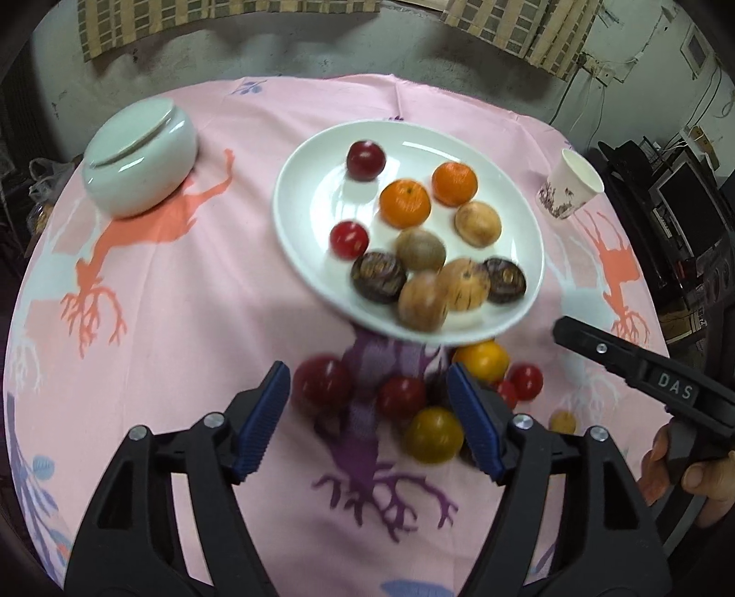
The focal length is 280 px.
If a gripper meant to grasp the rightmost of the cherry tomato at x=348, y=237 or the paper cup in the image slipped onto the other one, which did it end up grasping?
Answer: the cherry tomato
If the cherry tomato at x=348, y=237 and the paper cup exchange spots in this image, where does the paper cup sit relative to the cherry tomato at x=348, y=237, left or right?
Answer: left
